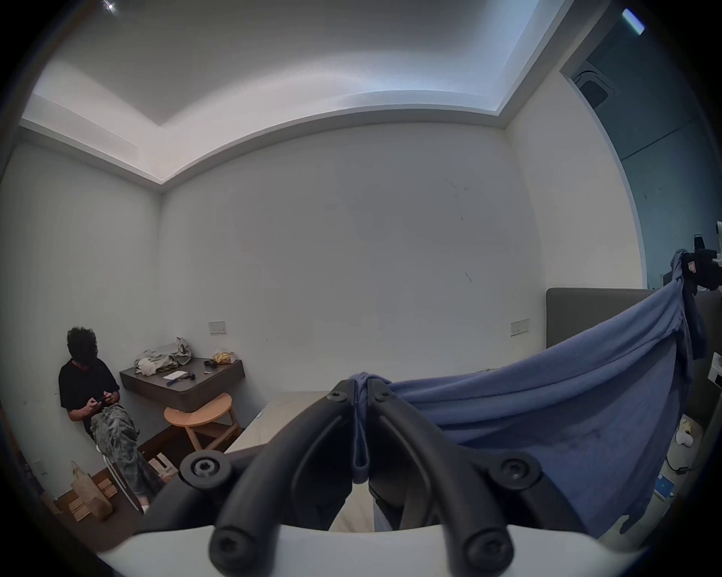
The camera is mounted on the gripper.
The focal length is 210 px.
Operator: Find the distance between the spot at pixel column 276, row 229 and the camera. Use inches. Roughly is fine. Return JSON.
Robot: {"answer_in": 52}
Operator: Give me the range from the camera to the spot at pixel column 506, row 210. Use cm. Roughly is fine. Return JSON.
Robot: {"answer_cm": 122}
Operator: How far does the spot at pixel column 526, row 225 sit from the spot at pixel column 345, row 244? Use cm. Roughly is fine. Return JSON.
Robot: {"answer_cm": 132}
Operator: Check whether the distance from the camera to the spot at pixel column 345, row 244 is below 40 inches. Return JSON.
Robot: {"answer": false}
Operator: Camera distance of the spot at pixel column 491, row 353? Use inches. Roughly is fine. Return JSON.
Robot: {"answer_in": 49}
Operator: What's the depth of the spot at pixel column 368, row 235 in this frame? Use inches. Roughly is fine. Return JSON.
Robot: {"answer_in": 51}
